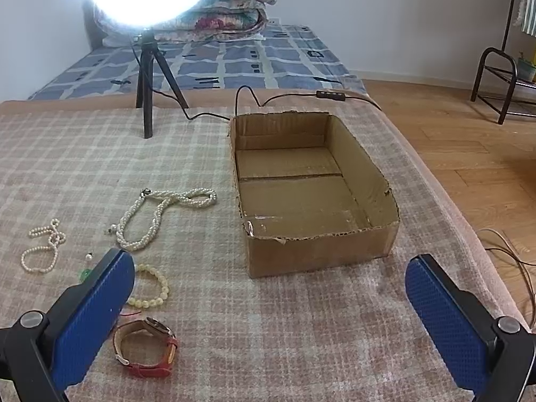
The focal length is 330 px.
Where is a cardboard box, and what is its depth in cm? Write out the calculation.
Location: (318, 204)
Edges: (239, 198), (384, 177)
Size in the image = √((384 − 239)² + (198 − 177)²) = 147 px
Real size ≈ 19.1 cm
Distance = focal length × real size / size in the image = 330 × 19.1 / 147 = 42.9 cm
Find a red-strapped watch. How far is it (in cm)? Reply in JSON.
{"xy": [147, 325], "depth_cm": 26.0}
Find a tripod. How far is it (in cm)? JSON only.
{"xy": [150, 53], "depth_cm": 57.4}
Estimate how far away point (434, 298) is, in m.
0.081
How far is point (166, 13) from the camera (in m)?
0.525
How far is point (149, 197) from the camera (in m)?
0.435
